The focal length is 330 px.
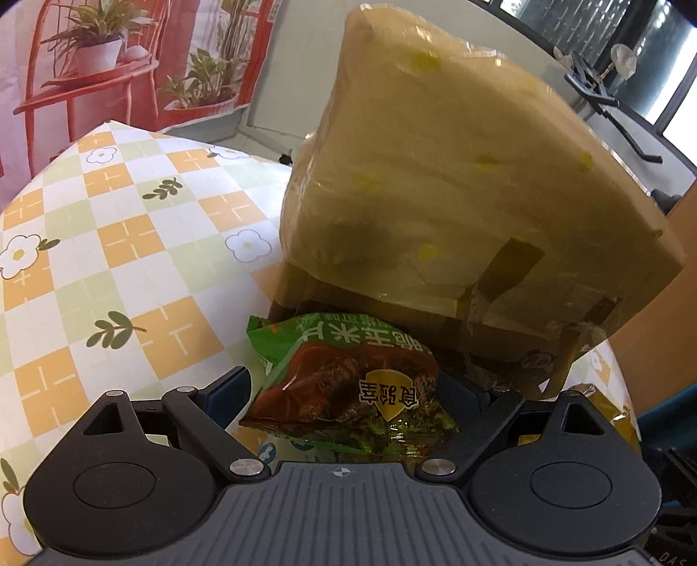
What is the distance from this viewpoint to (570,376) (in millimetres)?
344

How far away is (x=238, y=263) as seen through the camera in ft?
0.904

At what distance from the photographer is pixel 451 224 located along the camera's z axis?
153 mm

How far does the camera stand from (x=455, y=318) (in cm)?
20.9

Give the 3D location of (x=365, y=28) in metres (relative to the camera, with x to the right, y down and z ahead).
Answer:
(0.009, -0.104, 0.095)

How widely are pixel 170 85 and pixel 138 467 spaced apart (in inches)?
43.63

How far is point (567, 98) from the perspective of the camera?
114.8cm

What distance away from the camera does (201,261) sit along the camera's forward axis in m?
0.263

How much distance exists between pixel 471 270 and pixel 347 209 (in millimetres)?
78

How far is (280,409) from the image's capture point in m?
0.124

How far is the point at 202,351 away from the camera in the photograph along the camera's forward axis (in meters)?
0.217

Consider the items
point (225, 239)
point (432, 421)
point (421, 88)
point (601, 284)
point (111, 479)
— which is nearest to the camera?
point (111, 479)

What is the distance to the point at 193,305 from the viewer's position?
0.235 metres

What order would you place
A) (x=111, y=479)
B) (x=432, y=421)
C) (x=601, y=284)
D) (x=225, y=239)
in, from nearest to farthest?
1. (x=111, y=479)
2. (x=432, y=421)
3. (x=601, y=284)
4. (x=225, y=239)

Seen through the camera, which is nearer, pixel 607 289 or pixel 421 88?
pixel 421 88

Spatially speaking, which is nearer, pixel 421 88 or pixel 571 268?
pixel 421 88

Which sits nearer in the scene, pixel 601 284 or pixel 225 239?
pixel 601 284

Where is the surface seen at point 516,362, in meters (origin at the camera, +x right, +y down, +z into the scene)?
(0.153, 0.060, 0.256)

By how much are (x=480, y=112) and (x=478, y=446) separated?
0.389ft

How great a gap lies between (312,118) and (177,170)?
4.250 ft

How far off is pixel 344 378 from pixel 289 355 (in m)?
0.030

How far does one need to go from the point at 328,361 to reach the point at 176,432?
79 millimetres

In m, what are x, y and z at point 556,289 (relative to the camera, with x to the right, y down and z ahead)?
(0.140, -0.003, 0.181)
